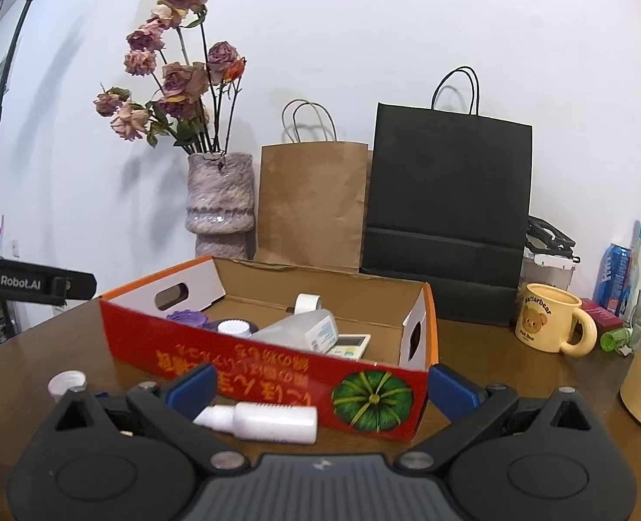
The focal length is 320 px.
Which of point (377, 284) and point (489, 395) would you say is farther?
point (377, 284)

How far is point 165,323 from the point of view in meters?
0.25

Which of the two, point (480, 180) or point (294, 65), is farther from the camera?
point (294, 65)

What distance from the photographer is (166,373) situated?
0.892ft

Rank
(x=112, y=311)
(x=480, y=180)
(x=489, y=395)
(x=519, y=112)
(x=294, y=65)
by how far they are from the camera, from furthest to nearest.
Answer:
(x=294, y=65) > (x=519, y=112) > (x=480, y=180) > (x=112, y=311) > (x=489, y=395)

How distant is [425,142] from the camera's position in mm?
452

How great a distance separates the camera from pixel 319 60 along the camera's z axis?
1.836 ft

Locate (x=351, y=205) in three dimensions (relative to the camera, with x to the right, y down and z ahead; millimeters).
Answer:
(53, -94, 540)

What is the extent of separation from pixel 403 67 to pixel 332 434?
0.61 m

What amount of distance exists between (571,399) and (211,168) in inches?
22.45

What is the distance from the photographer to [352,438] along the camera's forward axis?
8.72 inches

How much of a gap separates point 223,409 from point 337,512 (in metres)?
0.20

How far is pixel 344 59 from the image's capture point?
54.8cm

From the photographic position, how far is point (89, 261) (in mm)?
845

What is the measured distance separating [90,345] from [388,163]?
0.49 meters

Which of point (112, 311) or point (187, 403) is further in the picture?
point (112, 311)

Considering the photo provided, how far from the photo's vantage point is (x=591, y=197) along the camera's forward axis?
0.47m

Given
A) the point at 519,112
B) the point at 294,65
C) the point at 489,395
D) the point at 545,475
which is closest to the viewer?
the point at 545,475

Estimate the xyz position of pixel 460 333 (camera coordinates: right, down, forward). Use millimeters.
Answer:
(203, 102, 427)

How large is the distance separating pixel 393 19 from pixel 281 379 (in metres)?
0.66

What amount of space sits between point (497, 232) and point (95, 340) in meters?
0.59

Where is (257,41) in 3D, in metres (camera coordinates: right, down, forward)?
(-0.138, -0.486, 0.579)

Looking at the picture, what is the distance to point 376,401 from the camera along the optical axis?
213 mm
